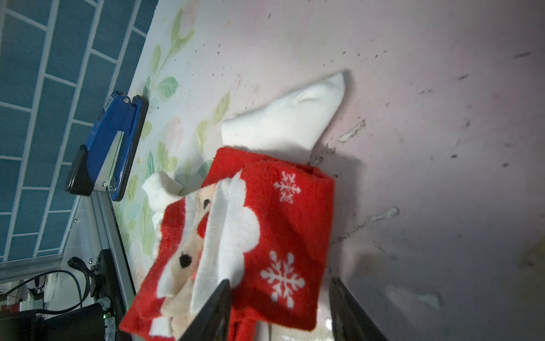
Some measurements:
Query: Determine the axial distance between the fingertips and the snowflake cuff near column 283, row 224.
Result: 0.4 inches in the pointing direction.
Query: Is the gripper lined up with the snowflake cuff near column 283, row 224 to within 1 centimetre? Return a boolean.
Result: false
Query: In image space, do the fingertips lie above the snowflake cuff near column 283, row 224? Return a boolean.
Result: False.
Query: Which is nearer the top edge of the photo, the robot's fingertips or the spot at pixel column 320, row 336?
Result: The robot's fingertips are closer to the top edge than the spot at pixel column 320, row 336.
